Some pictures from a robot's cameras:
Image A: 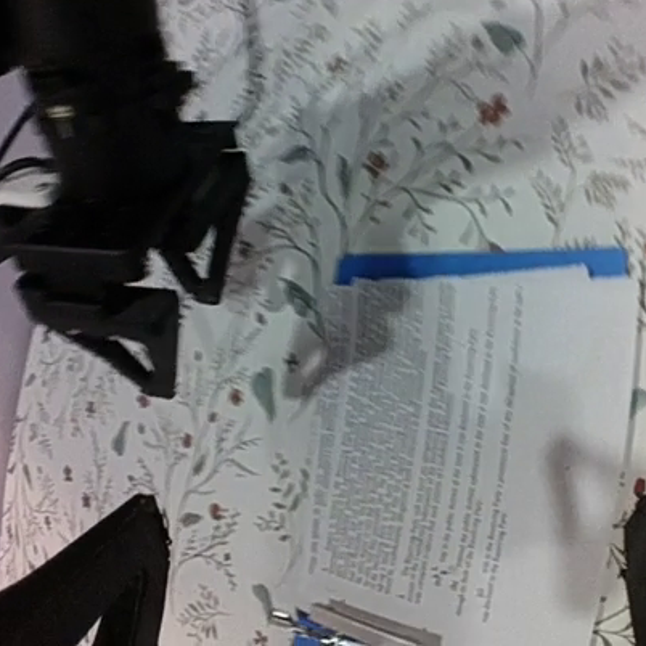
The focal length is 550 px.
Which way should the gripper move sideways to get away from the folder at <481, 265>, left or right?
Left

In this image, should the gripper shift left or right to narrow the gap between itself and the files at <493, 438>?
Right

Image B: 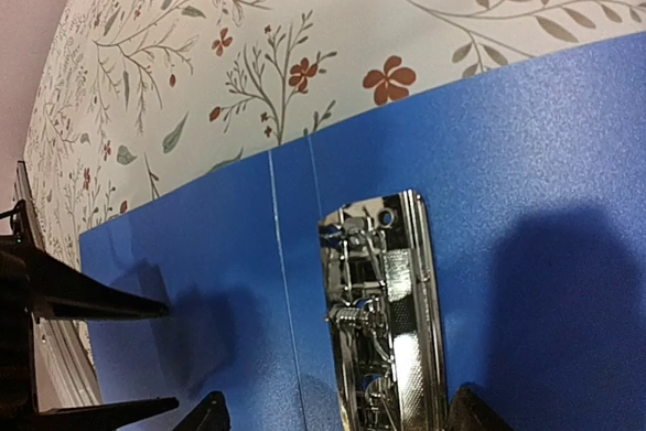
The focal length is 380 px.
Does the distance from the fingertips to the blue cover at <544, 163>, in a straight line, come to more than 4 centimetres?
Yes

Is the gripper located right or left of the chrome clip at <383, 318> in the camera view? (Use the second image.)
Left

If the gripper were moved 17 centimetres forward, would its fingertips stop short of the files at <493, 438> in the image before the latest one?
No

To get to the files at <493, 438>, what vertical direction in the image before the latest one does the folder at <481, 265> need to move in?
Down

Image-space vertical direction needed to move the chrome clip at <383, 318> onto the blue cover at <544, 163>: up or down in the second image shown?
Up

